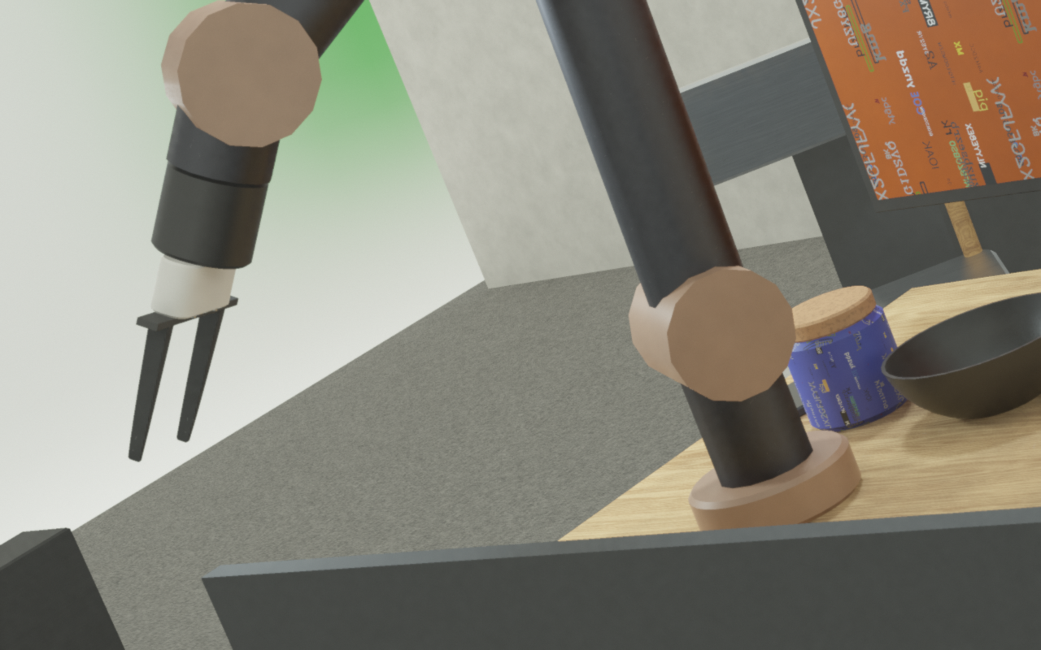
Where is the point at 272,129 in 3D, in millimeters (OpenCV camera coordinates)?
(-168, -132, 1961)

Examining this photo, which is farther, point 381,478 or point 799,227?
point 799,227

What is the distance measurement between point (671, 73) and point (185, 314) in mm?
396

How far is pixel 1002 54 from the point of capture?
7.699ft

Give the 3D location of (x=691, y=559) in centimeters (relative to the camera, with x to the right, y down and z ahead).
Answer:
(10.3, 14.1, 173.6)

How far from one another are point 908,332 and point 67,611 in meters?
2.617

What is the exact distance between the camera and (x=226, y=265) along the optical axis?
2006 millimetres

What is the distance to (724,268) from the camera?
2.098m

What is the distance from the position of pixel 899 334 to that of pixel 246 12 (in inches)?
31.31

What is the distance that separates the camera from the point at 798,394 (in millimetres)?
2427

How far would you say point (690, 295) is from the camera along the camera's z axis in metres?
2.088

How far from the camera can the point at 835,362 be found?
228.2cm

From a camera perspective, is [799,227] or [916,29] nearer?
[916,29]

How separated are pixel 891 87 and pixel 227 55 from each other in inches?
28.43

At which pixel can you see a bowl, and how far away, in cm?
[968,348], 228.1 cm

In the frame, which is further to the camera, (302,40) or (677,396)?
(677,396)

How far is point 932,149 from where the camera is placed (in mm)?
2452

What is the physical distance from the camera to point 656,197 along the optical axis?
82.36 inches
